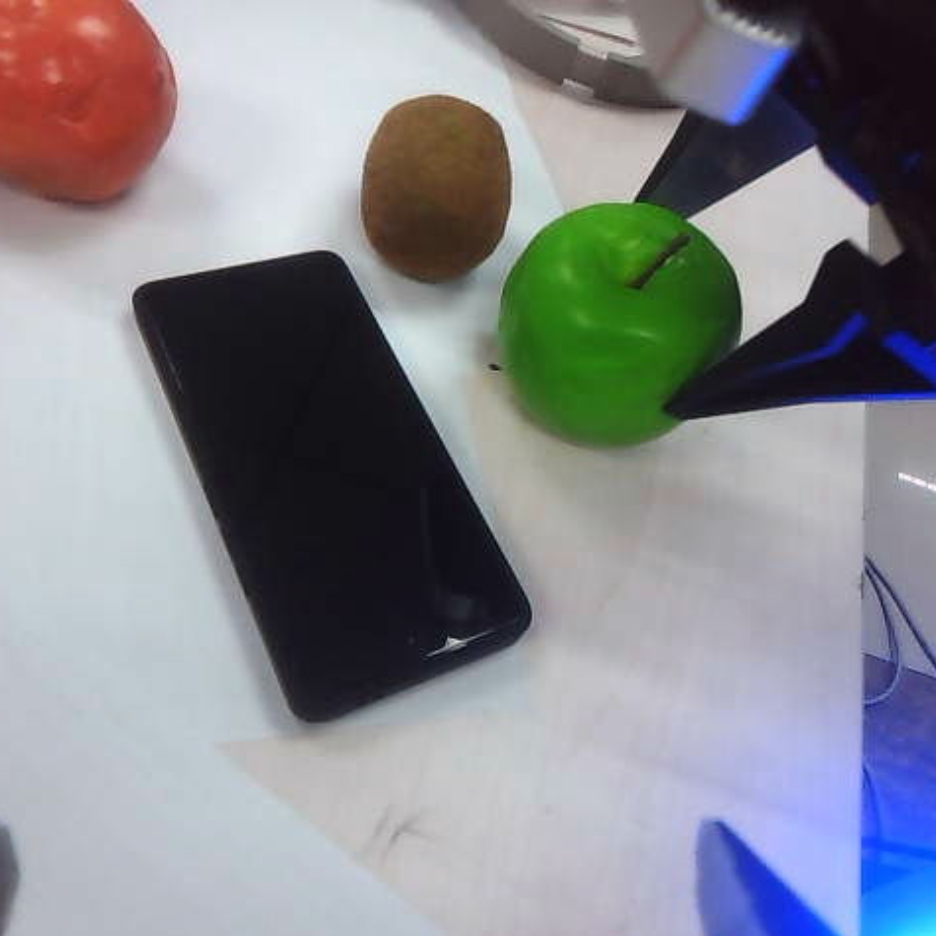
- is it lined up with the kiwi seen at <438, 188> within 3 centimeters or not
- Yep
